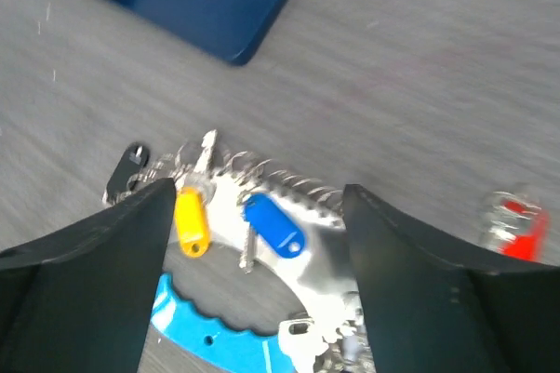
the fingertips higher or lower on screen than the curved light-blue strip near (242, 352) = higher
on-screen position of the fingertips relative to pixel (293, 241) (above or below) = above
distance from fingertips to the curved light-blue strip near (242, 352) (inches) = 5
